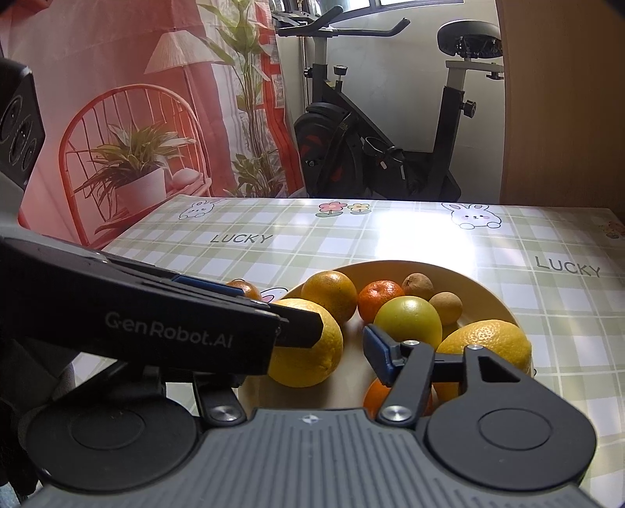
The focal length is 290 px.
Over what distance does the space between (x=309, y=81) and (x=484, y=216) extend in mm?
1338

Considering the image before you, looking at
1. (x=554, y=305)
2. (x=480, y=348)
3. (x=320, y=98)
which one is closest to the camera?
(x=480, y=348)

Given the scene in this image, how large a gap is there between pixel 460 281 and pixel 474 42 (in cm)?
71.4

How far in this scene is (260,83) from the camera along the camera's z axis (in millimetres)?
920

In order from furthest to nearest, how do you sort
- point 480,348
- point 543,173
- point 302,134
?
point 302,134 > point 543,173 > point 480,348

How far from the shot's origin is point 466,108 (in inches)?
26.75

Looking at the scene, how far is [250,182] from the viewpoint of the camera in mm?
983

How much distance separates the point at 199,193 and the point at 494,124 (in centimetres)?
110.0

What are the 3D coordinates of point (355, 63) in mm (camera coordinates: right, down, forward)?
(212, -907, 1130)

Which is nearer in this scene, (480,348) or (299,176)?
(480,348)

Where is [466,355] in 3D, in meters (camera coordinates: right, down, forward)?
(0.051, 0.032, 0.081)

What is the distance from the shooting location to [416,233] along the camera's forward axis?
1.060 feet

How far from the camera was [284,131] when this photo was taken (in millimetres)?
1115

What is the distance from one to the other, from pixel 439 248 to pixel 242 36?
3.124 ft

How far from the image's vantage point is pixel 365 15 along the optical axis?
3.202 feet

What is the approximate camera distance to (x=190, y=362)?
69 millimetres

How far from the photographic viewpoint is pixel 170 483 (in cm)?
3.3

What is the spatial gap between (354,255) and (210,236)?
217mm

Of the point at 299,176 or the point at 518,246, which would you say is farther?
the point at 299,176

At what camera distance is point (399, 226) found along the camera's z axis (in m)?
0.341

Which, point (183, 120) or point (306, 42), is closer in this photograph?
point (183, 120)

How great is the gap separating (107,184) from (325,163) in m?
0.880

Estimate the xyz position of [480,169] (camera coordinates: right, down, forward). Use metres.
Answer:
(0.714, -0.372, 1.035)
